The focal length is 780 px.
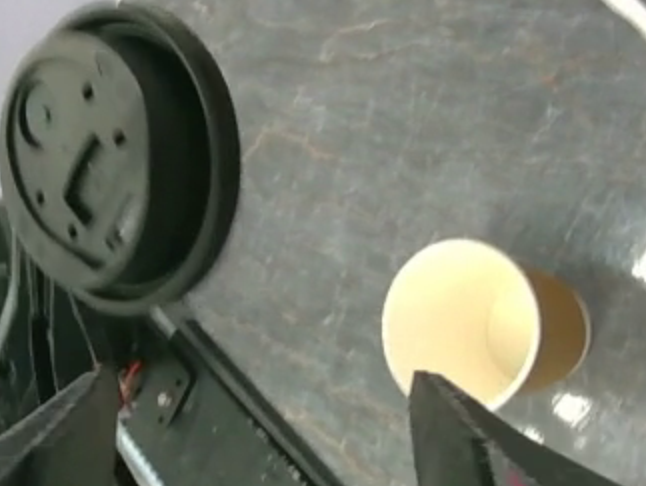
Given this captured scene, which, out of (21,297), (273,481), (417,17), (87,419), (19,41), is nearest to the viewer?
(87,419)

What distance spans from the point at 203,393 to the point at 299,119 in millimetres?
239

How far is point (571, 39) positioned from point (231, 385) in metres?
0.360

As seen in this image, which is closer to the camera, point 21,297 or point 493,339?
point 21,297

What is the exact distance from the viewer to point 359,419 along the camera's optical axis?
1.775ft

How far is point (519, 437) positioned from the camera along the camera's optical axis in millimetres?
108

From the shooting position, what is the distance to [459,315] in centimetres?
45.1

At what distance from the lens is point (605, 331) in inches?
17.19

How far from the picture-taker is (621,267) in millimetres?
435

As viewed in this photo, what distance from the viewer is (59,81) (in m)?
0.220

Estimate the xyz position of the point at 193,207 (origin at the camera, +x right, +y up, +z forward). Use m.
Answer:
(-0.035, 0.009, 0.207)

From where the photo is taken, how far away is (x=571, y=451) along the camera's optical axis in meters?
0.441

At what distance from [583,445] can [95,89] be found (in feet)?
1.126

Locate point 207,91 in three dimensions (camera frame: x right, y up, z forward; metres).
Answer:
(-0.030, 0.039, 0.203)

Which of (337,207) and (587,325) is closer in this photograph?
(587,325)

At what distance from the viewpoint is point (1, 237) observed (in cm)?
27.7

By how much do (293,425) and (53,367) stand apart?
0.992 feet

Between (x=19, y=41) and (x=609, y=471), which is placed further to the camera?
(x=19, y=41)

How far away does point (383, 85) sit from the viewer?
0.557 meters

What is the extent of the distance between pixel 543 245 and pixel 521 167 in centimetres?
5.0

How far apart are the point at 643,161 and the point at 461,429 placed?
365 millimetres

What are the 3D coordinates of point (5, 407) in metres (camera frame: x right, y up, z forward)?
(-0.125, -0.064, 0.297)

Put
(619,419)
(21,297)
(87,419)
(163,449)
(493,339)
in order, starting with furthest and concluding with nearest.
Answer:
(163,449) → (493,339) → (619,419) → (21,297) → (87,419)
